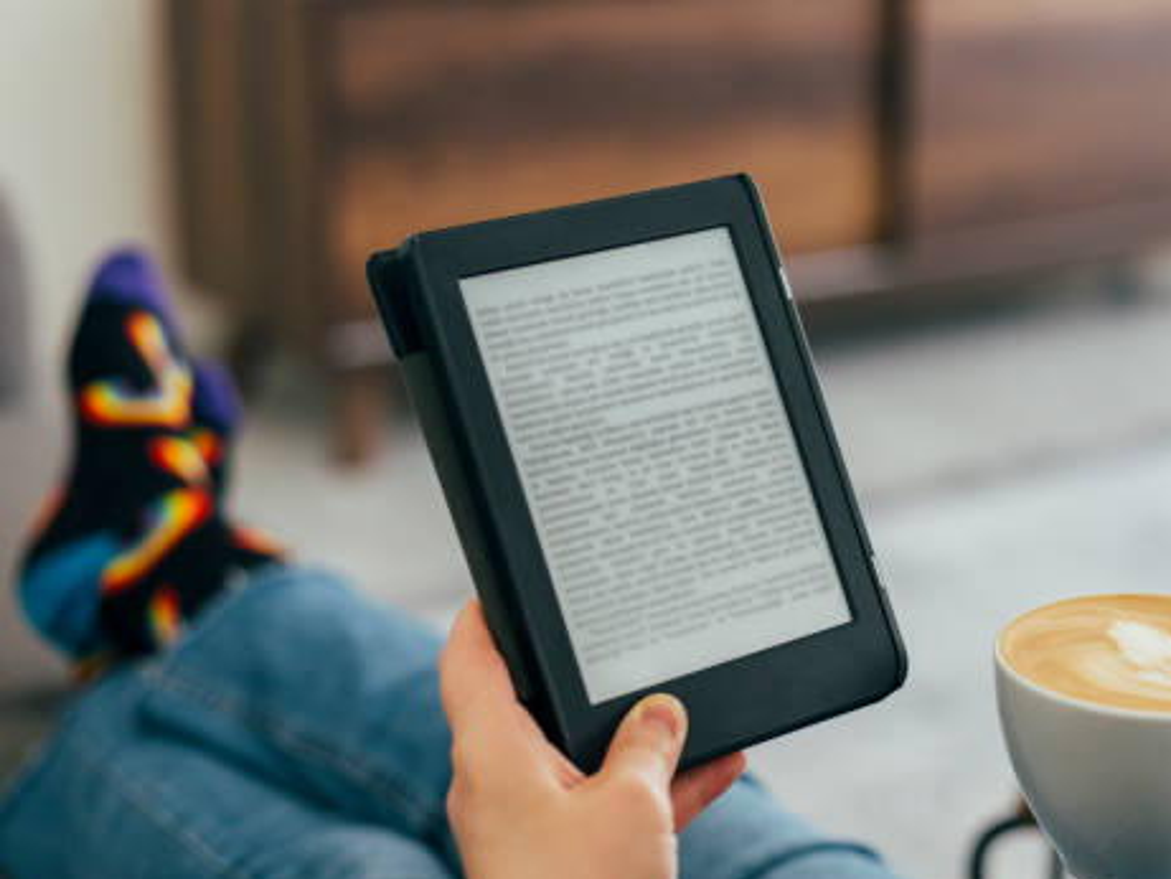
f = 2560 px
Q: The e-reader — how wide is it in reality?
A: 11.4 centimetres
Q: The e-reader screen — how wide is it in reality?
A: 7.8 centimetres
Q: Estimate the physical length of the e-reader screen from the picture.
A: 12.4 centimetres
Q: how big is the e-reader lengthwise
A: 16.9 centimetres
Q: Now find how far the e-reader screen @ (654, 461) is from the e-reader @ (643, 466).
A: 0.4 centimetres
